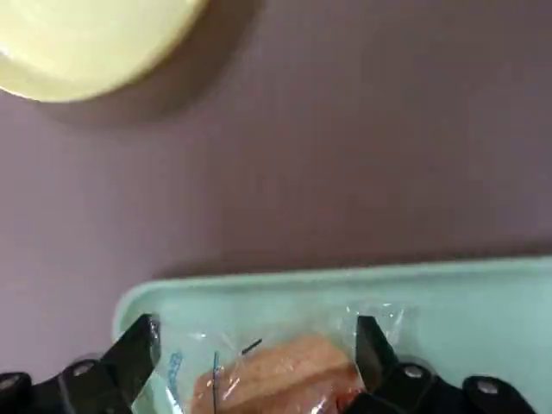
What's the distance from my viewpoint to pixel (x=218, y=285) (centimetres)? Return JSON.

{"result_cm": 18.2}

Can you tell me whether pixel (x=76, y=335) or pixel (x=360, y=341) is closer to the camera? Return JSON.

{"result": "pixel (x=360, y=341)"}

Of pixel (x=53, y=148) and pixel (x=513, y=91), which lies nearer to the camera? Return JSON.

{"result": "pixel (x=513, y=91)"}

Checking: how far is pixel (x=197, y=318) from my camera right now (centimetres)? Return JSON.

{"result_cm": 19.1}

